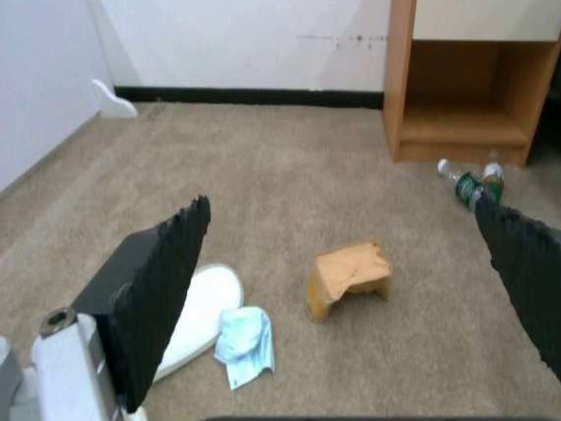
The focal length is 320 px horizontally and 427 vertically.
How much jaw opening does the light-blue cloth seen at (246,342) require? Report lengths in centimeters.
10.0 centimeters

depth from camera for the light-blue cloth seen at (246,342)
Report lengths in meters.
0.552 meters

